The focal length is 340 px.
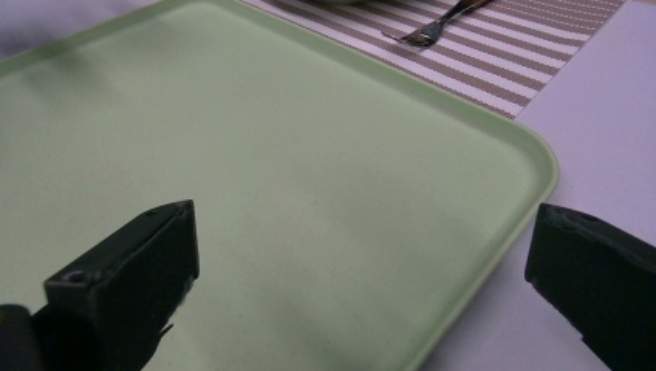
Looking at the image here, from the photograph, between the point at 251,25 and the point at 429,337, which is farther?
the point at 251,25

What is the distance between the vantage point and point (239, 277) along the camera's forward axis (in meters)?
0.15

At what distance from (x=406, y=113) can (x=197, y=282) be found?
0.15 m

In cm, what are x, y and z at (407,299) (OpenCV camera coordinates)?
(3.4, 4.8, 14.1)

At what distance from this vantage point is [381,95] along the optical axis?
228 mm

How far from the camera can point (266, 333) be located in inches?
5.38

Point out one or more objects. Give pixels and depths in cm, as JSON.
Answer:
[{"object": "white table", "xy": [604, 116], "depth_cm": 20.5}, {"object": "tray", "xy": [271, 155], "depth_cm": 20.2}]

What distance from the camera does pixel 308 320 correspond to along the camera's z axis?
0.14 m

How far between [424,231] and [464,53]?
17.1 cm

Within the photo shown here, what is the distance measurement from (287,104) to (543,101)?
0.17 m

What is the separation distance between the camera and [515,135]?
0.19 meters

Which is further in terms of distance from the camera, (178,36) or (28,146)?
(178,36)

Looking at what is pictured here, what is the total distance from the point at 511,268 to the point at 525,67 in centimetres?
16.8

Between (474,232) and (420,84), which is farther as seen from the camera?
(420,84)

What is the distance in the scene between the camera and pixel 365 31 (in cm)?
29.2

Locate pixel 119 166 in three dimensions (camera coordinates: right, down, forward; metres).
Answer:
(-0.128, -0.012, 0.206)

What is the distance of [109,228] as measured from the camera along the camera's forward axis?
17.7cm

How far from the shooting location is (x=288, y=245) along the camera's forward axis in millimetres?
162
